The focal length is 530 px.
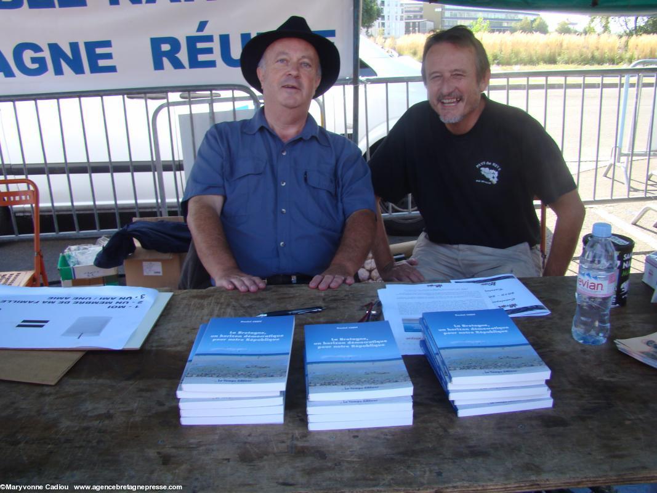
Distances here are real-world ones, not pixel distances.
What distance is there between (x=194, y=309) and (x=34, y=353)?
1.51 ft

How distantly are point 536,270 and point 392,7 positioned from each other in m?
22.3

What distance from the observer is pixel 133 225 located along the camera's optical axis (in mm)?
3209

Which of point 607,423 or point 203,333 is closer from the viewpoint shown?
point 607,423

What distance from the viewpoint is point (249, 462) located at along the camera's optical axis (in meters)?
0.98

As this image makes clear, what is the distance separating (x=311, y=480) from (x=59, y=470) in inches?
18.1

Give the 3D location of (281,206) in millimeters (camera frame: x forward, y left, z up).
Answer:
(2443, 214, 184)

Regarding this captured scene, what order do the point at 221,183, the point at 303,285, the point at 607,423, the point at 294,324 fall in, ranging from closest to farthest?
the point at 607,423, the point at 294,324, the point at 303,285, the point at 221,183

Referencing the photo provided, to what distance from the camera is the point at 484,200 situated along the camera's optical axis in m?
2.53

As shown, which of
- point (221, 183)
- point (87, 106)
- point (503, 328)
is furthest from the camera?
point (87, 106)

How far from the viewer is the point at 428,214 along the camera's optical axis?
2684 mm

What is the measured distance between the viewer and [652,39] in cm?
1855

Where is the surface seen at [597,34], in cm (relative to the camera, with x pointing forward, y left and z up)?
(2245, -1131, 892)

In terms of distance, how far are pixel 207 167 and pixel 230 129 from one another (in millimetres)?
241

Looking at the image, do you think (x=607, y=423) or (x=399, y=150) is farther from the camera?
(x=399, y=150)

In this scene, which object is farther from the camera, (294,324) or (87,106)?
(87,106)

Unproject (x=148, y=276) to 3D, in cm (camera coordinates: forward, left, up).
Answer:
(339, 114, -19)

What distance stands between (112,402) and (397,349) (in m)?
0.64

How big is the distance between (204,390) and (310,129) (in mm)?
1669

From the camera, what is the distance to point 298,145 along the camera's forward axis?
2.50 metres

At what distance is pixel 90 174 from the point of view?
4.42m

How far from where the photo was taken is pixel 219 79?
12.0 ft

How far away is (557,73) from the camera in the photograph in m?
4.62
